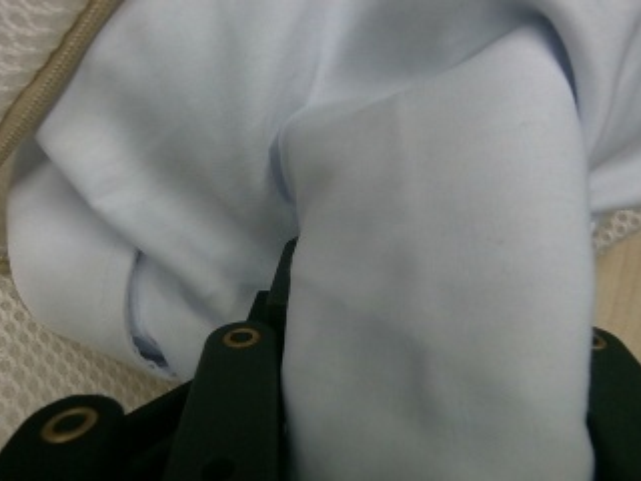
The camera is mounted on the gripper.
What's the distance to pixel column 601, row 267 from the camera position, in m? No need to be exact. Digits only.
0.17
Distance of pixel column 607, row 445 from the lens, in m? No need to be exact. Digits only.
0.05
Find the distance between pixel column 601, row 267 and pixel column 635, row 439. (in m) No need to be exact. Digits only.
0.14
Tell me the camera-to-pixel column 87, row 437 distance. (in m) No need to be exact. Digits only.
0.05
